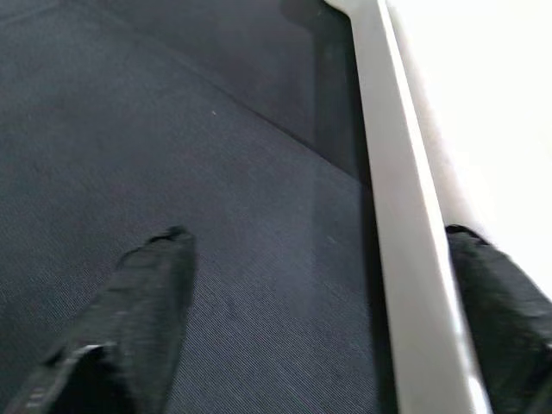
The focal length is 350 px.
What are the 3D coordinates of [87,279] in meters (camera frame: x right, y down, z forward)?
(-0.056, 0.022, 0.101)

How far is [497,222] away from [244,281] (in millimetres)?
81

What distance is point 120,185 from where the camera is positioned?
122mm

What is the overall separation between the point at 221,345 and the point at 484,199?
0.092m

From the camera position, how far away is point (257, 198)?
0.133 meters

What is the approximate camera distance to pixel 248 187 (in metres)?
0.135

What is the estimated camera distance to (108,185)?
12.1cm

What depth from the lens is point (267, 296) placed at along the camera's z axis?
112 millimetres

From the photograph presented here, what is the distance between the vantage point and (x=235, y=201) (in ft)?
0.427

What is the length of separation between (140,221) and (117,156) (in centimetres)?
3.1

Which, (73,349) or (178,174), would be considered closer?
(73,349)

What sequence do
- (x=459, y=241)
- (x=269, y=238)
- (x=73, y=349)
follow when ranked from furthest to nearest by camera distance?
(x=269, y=238), (x=459, y=241), (x=73, y=349)

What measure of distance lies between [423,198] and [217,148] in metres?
0.084

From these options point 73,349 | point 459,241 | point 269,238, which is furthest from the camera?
point 269,238

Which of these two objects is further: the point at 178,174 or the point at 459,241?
the point at 178,174

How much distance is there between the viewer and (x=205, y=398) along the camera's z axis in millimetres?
90

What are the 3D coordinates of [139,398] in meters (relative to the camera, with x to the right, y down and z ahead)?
(-0.025, 0.035, 0.062)

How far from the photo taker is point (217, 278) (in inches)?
4.39

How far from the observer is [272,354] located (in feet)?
0.335

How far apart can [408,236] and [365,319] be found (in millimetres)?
35

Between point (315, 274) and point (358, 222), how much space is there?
2.8 cm

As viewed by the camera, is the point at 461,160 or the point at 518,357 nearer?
the point at 518,357

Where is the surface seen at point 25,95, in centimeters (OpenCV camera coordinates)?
(-10.0, -4.3, 13.5)
